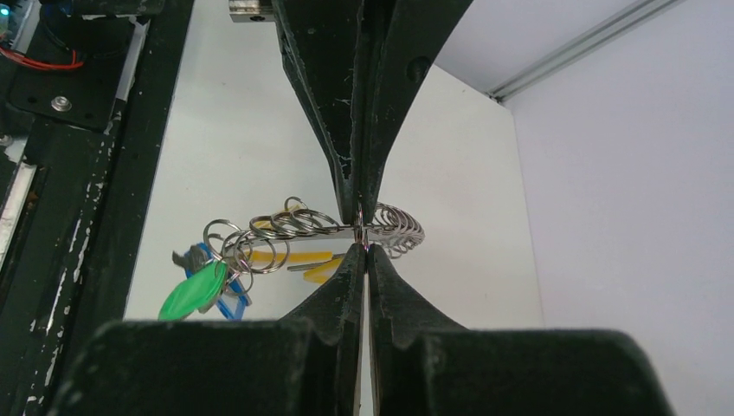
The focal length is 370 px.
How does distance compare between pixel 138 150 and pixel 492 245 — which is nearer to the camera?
pixel 138 150

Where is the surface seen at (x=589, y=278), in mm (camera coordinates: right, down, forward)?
(403, 129, 678)

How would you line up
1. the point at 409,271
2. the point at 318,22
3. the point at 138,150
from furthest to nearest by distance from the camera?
the point at 409,271, the point at 138,150, the point at 318,22

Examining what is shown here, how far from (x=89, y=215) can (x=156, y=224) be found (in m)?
0.054

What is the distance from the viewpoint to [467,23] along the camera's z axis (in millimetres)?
738

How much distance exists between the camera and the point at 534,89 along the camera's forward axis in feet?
2.824

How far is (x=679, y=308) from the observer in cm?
56.5

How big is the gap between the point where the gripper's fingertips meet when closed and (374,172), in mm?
31

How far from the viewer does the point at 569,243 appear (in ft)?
2.366

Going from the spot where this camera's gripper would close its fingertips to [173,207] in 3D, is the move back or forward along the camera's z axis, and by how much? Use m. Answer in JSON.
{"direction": "forward", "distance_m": 0.231}

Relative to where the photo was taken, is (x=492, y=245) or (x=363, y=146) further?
(x=492, y=245)

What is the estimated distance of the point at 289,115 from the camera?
0.499m

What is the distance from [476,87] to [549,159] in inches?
10.32

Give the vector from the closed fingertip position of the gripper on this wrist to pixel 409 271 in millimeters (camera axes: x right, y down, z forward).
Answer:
(60, 77, 402)

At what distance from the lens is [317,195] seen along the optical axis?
0.490 meters

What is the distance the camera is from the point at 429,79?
2.377 ft

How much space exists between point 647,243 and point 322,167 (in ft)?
1.807

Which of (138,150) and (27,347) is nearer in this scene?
(27,347)

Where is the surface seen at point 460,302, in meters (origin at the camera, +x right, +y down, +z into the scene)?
(0.146, 0.152, 0.599)

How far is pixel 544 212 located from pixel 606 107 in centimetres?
23.5

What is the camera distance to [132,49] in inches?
15.69

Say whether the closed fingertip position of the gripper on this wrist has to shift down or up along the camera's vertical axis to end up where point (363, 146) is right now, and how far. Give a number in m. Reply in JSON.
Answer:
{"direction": "up", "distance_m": 0.039}

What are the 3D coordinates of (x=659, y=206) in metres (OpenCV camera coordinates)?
(0.481, -0.003, 0.612)

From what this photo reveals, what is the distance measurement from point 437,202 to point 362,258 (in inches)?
20.73

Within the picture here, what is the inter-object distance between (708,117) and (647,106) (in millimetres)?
92

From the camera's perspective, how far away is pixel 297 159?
0.487 m

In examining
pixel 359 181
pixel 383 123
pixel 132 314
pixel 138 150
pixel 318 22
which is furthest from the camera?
pixel 138 150
